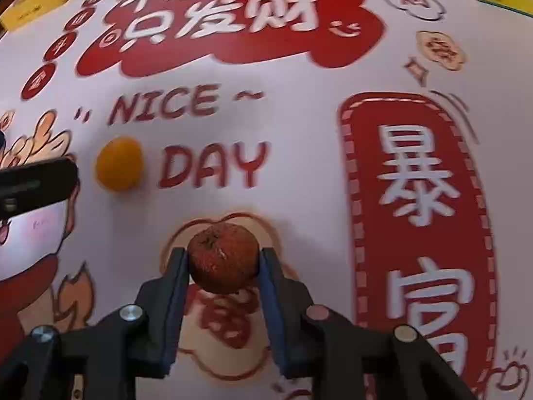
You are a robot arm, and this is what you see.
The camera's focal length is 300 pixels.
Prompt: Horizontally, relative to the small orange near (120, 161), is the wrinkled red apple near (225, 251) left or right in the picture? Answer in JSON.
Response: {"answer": "right"}

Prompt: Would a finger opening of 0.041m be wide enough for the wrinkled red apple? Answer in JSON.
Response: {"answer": true}

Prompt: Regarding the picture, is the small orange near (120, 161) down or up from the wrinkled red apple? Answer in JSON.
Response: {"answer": "up"}

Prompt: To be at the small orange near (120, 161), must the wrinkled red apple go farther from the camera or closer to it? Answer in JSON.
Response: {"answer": "farther"}

